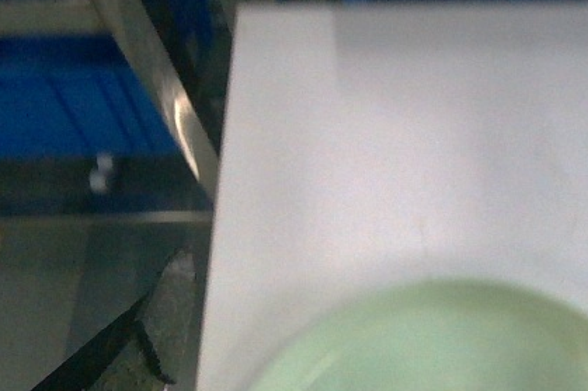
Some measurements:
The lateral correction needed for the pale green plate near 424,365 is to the right.
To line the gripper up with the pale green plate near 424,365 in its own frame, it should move 1.4 centimeters to the right and 10.6 centimeters down.
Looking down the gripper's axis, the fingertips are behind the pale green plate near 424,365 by 7.9 centimeters.
